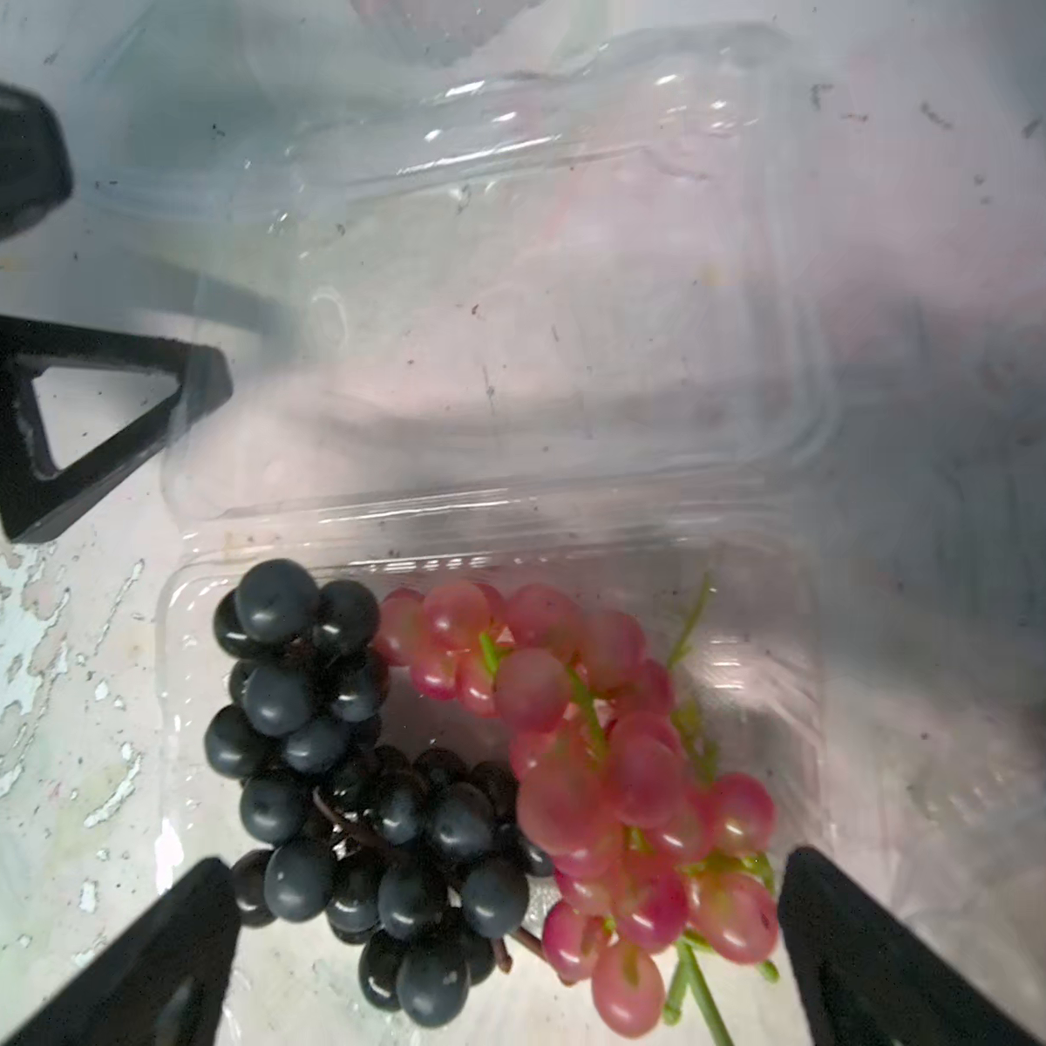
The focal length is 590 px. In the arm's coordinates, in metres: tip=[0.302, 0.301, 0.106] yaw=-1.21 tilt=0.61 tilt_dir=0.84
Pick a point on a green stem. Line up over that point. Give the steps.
Green stem: at (703, 996)
Spot straight below the gripper: (542, 795)
Gap right in the image ≈ 0.036 m
Gap up in the image ≈ -0.064 m
Image right, in the arm's axes = (cos(yaw), sin(yaw)) = (cos(-1.21), sin(-1.21)) = (0.353, -0.936)
Image up, in the arm's axes = (-sin(yaw), cos(yaw)) = (0.936, 0.353)
Move = gap right × image right + gap up × image up = 0.036 × (0.353, -0.936) + (-0.064) × (0.936, 0.353) = (-0.047, -0.056) m
New position = tip + move = (0.302, 0.301) + (-0.047, -0.056) = (0.255, 0.245) m
Length of the move = √((-0.047)² + (-0.056)²) = 0.073 m
Lined up to begin with (within 0.02 m)? 0.073 ≥ 0.02, so no
